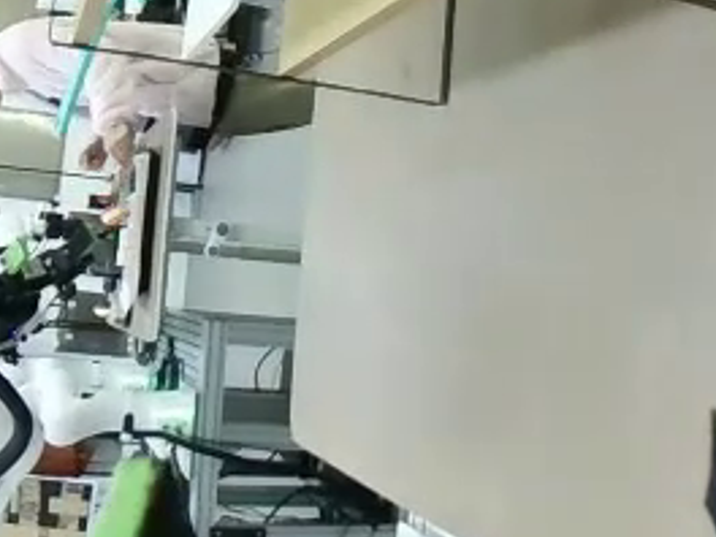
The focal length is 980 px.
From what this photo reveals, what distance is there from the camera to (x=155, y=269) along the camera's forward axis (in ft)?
8.054

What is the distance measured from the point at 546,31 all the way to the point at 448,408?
0.330m

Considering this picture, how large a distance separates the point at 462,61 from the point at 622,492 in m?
0.430

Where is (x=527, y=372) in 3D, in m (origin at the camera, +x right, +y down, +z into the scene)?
(0.124, 0.078, 0.714)

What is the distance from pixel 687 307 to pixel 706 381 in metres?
0.046

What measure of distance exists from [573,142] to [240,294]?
8.735 ft

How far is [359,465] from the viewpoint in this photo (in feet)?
3.370

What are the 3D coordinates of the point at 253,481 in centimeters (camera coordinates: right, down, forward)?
(-30.3, 61.6, 277.3)

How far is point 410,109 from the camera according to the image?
96.2 cm

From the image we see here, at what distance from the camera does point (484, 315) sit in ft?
2.581

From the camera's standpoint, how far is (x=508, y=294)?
2.462 ft

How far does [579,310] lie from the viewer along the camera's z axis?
65.8cm

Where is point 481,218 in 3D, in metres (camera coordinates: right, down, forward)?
(0.102, -0.041, 0.804)

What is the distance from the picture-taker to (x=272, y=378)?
3028 millimetres

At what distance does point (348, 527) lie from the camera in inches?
104.08

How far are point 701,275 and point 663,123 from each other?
4.05 inches

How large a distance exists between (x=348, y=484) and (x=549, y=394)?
220.6 centimetres

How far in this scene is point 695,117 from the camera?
1.808 ft
